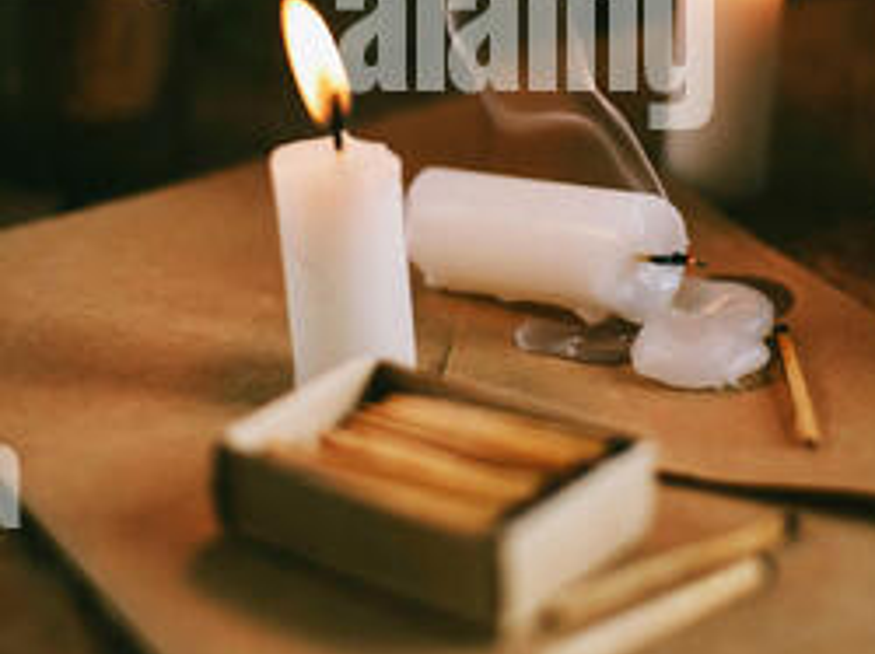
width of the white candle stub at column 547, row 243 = 1.8 cm.
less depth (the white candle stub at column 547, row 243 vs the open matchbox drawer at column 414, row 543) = The open matchbox drawer.
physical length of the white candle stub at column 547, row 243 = 4.1 cm.
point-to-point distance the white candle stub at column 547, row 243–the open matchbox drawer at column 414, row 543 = 7.6 cm.
